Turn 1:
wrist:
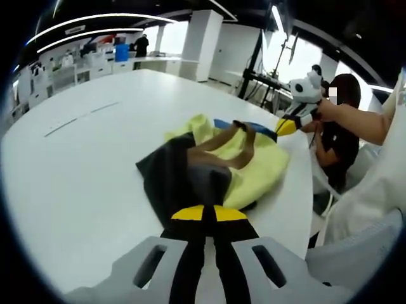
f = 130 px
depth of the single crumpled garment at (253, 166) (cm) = 18
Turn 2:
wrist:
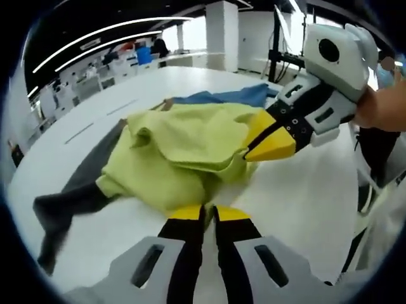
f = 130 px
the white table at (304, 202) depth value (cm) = 11
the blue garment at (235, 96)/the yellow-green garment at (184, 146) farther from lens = blue garment
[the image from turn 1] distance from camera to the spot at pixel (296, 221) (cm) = 16
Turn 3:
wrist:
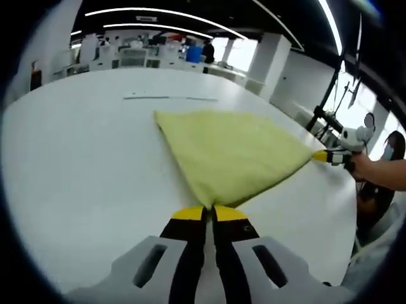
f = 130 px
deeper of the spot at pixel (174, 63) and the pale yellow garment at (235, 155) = spot at pixel (174, 63)
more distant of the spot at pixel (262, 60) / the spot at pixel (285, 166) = spot at pixel (262, 60)
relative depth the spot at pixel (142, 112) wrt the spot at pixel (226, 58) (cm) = -467
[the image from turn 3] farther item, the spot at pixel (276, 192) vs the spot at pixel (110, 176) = spot at pixel (276, 192)
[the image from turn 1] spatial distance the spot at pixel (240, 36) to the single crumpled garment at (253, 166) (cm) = 511
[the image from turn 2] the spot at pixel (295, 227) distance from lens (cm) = 9
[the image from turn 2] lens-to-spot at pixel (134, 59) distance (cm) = 431
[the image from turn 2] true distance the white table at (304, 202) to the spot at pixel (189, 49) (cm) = 506
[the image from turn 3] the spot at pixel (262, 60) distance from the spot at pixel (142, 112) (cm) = 438
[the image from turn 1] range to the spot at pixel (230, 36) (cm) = 347
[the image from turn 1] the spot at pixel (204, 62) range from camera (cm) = 360
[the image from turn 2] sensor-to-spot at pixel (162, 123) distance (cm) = 13
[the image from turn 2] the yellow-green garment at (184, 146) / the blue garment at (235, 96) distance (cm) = 23
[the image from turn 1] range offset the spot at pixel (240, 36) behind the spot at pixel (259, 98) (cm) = 132
